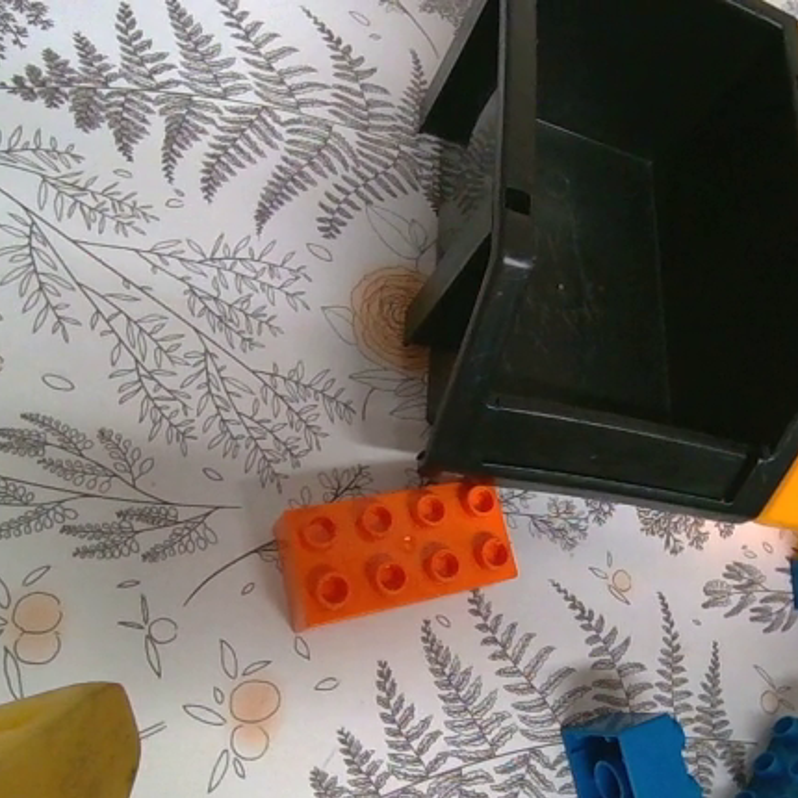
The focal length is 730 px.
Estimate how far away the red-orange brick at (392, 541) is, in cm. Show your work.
Physical size ≈ 3.1 cm
Endpoints: (382, 494), (406, 603)
Size in the image = √((406 - 382)² + (603 - 494)²) = 112 px
Depth = focal length × physical size / size in the image = 730 × 3.1 / 112 = 20.2 cm
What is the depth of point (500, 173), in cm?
18.1
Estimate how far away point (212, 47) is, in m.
0.249
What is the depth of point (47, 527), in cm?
18.4
